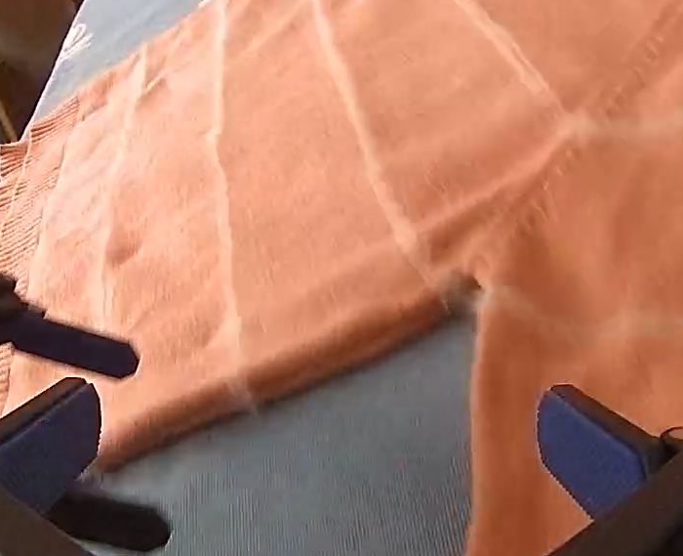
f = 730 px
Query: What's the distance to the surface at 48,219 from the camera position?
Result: 50.6cm.
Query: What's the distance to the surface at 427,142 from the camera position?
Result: 33.3cm.
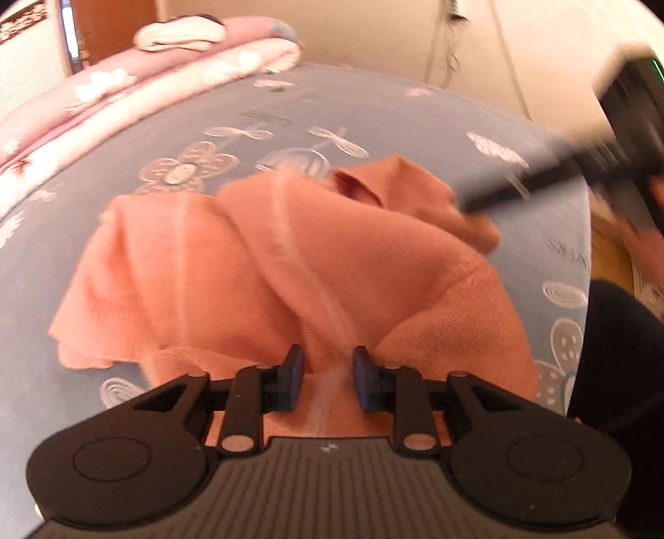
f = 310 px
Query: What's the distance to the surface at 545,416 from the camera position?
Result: 6.1cm.
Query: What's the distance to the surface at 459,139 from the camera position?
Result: 51.8cm.
